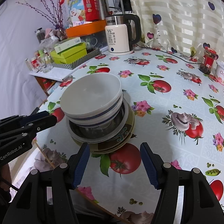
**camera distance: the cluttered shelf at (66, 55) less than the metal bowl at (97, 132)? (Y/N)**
N

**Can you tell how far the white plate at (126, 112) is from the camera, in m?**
0.193

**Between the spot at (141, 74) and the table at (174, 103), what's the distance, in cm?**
17.3

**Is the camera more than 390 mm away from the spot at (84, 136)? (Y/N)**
N

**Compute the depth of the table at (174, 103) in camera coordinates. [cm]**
26.1

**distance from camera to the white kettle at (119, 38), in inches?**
17.4

